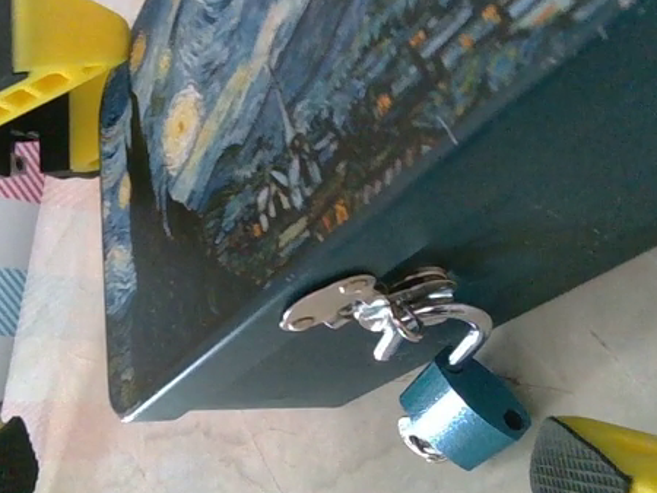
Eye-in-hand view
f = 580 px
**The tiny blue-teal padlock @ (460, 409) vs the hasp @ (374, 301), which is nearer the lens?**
the hasp

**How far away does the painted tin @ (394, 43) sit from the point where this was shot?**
approximately 3.4 in

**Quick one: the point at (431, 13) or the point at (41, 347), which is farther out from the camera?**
the point at (41, 347)

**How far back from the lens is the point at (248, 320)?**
approximately 4.3 in

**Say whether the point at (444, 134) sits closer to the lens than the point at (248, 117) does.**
yes

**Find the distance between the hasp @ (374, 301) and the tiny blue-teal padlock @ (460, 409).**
approximately 1.7 in

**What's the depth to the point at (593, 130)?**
approximately 3.1 in

